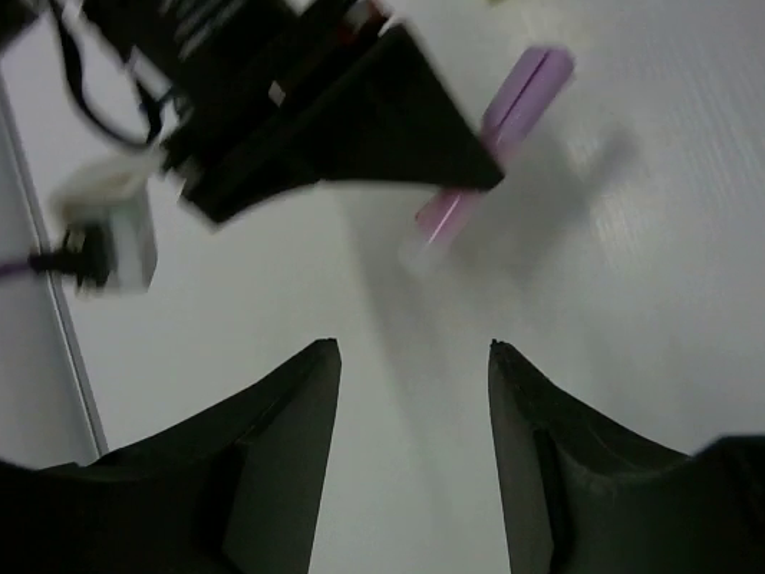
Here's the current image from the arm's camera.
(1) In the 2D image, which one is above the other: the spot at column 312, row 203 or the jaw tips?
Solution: the spot at column 312, row 203
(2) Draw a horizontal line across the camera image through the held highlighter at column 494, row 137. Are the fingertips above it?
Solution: no
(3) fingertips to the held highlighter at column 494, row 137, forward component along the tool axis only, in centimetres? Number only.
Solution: 12.8
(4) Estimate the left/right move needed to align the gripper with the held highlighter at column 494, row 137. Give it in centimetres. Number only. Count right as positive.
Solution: 3.4
